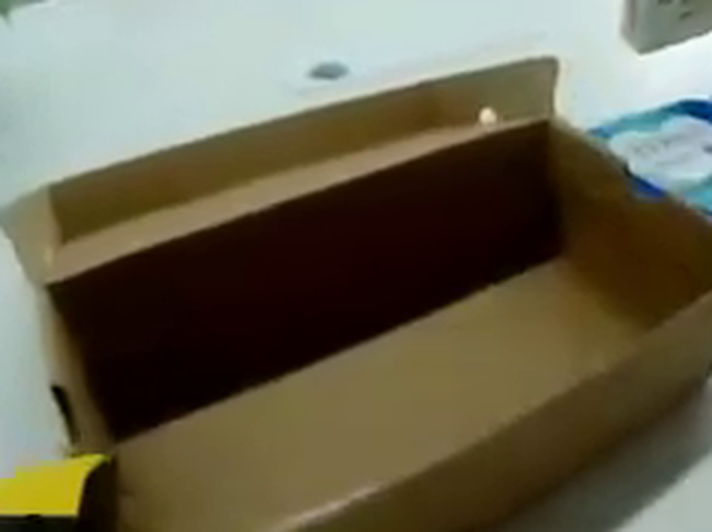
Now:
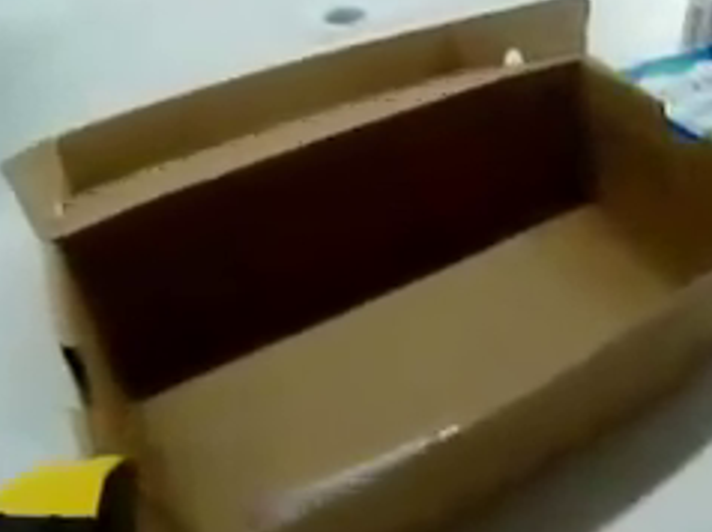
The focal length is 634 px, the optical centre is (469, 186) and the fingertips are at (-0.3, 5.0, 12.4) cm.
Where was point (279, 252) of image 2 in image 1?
[259, 302]
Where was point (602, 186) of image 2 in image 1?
[569, 241]
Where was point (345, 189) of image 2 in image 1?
[321, 243]
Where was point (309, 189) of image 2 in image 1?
[287, 243]
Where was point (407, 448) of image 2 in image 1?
[382, 486]
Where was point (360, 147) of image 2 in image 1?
[339, 202]
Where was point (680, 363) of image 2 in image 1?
[644, 407]
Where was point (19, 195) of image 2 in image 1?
[12, 241]
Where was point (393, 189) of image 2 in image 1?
[367, 244]
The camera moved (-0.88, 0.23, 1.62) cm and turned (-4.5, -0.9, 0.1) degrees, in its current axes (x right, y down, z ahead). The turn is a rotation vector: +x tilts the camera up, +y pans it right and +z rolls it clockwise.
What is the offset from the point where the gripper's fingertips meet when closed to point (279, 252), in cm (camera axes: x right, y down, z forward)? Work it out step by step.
Match in image 1: (259, 302)
Lens distortion: small
With the camera's turn undone = (259, 302) rotated by (4.5, 0.9, -0.1) degrees = (272, 251)
Parallax in x = 272 − 279 = -7 px, too small to triangulate
Depth by eye ≈ 29.3 cm
Right of the camera ≈ -9.1 cm
Down from the camera ≈ 3.2 cm
From the fingertips = (right, down, depth) − fingertips = (-9.1, 3.2, 29.3) − (-0.3, 5.0, 12.4) = (-8.8, -1.8, 16.9) cm
Would the fingertips close on that exact spot? no
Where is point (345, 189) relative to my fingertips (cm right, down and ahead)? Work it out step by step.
Match in image 1: (321, 243)
Lens distortion: too large to triangulate
Depth by eye ≈ 29.9 cm
Right of the camera = (x − centre x) × depth ÷ focal length = (345 − 469) × 29.9 ÷ 634 = -5.8 cm
Down from the camera = (y − centre y) × depth ÷ focal length = (189 − 186) × 29.9 ÷ 634 = 0.1 cm
From the fingertips = (right, down, depth) − fingertips = (-5.8, 0.1, 29.9) − (-0.3, 5.0, 12.4) = (-5.5, -4.9, 17.5) cm
Would the fingertips close on that exact spot? no
